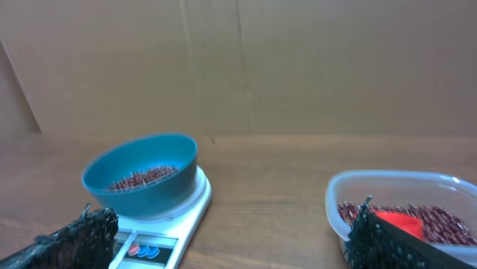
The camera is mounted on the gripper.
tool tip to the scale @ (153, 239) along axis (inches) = 6
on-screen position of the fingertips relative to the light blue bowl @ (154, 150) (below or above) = below
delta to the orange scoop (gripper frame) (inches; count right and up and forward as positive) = [8, -5, 5]
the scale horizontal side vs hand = left
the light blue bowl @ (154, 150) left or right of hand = left
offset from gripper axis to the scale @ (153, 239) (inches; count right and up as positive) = [-4, -8]
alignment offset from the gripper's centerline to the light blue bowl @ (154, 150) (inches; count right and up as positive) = [-6, -6]
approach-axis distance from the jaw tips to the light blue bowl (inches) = 13
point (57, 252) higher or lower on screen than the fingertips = lower
